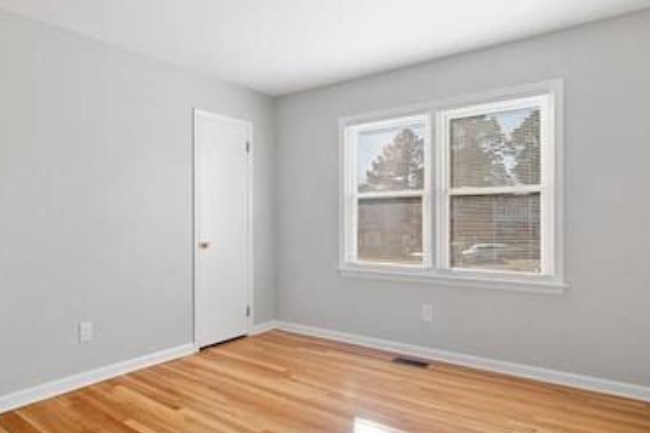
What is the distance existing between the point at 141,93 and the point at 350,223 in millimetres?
2200

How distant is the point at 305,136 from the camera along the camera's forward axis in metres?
4.58

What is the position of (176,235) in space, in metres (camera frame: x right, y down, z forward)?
(-1.30, 0.16, 3.73)

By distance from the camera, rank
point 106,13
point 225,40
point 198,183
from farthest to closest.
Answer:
point 198,183 → point 225,40 → point 106,13

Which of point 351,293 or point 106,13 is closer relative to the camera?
point 106,13

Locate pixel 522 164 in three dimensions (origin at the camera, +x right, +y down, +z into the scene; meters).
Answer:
(1.44, -0.39, 3.49)

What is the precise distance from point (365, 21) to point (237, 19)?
866mm

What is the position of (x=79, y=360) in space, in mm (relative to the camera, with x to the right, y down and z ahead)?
(-1747, 1019, 2992)

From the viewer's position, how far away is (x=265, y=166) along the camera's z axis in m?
4.67

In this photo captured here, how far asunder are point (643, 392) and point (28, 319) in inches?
156

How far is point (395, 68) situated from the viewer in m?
4.04

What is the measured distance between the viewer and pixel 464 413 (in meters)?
2.80

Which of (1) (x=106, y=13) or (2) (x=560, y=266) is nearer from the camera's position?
(1) (x=106, y=13)

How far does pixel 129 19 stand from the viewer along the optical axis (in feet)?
9.35

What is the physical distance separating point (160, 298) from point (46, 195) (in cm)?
123

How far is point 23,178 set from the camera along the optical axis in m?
2.69

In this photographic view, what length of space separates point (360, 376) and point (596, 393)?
1539mm

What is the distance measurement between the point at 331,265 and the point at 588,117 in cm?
239

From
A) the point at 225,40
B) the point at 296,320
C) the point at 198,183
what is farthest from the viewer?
the point at 296,320

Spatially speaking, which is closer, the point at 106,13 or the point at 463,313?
the point at 106,13

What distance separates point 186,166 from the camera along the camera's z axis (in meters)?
3.82

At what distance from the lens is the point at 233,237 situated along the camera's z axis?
428 centimetres

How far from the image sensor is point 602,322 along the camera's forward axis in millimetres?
3180
